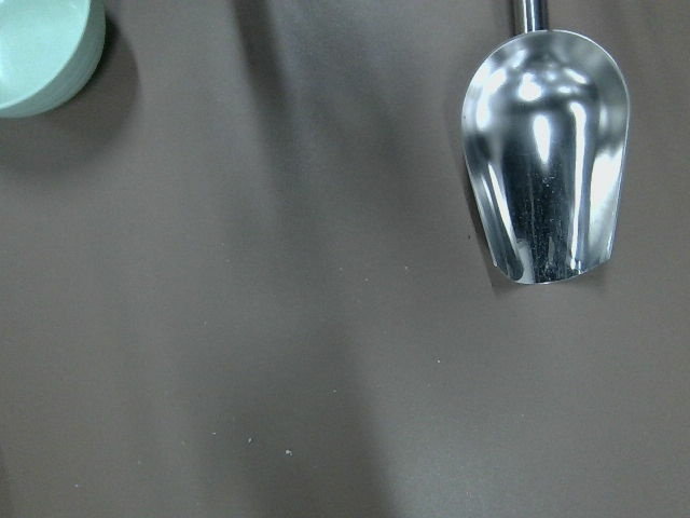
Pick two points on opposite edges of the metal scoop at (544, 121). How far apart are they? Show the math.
Physical span: about 14.7 cm
Edges: (525, 283), (555, 30)
Apparent span = sqrt((555 - 525)^2 + (283 - 30)^2) = 255 px
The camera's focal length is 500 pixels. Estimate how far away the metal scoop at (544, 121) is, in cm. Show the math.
Depth = focal length * physical span / apparent span = 500 * 14.7 / 255 = 28.8 cm
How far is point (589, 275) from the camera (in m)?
0.315
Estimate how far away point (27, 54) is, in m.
0.356
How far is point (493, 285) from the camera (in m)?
0.321
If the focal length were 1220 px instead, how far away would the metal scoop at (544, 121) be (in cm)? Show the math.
Depth = focal length * physical span / apparent span = 1220 * 14.7 / 255 = 70.3 cm
